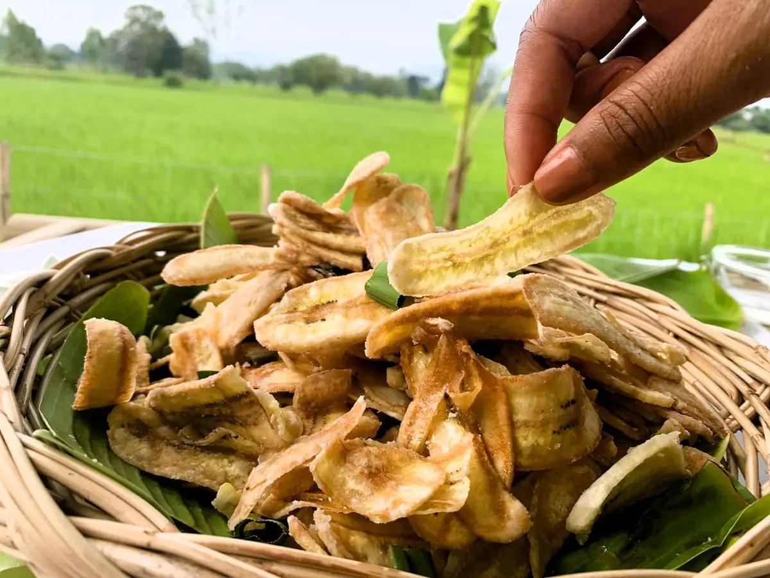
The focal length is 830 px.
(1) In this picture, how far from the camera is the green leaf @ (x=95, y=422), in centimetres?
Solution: 29 cm
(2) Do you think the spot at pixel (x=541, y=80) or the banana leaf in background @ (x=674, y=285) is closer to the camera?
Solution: The spot at pixel (x=541, y=80)
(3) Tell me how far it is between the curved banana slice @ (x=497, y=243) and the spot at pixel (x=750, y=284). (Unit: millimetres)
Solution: 333 mm
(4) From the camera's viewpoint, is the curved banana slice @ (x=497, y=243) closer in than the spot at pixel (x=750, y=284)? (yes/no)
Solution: Yes
